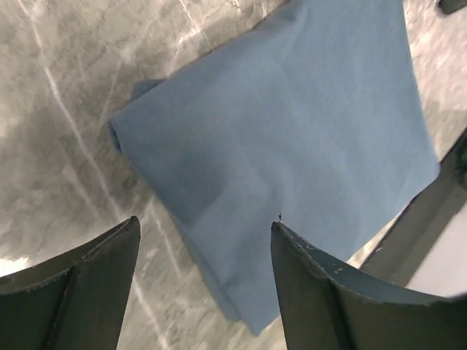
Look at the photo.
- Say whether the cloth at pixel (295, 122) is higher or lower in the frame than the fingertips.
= higher
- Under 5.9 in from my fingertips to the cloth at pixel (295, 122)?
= yep
